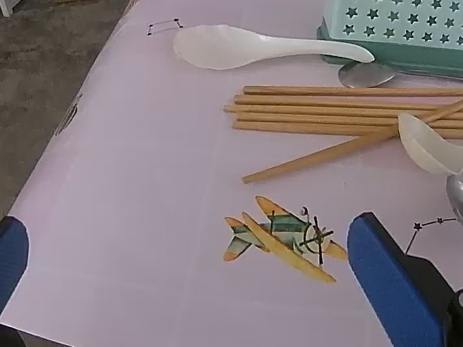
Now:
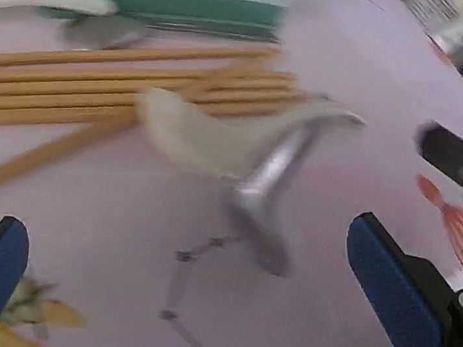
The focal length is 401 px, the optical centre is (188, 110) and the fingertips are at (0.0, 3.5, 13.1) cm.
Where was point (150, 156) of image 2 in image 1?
[400, 160]
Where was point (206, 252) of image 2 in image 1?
[432, 225]
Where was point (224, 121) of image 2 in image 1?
[450, 141]
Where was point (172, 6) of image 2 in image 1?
[415, 56]
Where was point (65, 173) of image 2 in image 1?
[343, 166]
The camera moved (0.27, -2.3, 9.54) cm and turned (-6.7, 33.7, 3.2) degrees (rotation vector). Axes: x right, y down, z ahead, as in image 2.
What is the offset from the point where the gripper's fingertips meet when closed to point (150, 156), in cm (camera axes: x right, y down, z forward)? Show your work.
Same point in image 1: (400, 160)
Lens distortion: too large to triangulate
Depth ≈ 18.8 cm
Right of the camera = (x − centre x) × depth / focal length = (150 − 188) × 18.8 / 401 = -1.8 cm
Down from the camera = (y − centre y) × depth / focal length = (156 − 110) × 18.8 / 401 = 2.2 cm
From the fingertips = (right, down, depth) − fingertips = (-1.8, 2.2, 18.8) − (0.0, 3.5, 13.1) = (-1.8, -1.3, 5.7) cm
Is that point where the fingertips would close? no
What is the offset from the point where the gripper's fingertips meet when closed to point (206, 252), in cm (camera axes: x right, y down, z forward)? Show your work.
Same point in image 1: (432, 225)
Lens distortion: too large to triangulate
Depth ≈ 16.3 cm
Right of the camera ≈ 0.8 cm
Down from the camera ≈ 6.0 cm
From the fingertips = (right, down, depth) − fingertips = (0.8, 6.0, 16.3) − (0.0, 3.5, 13.1) = (0.8, 2.5, 3.2) cm
Is that point where the fingertips would close? no
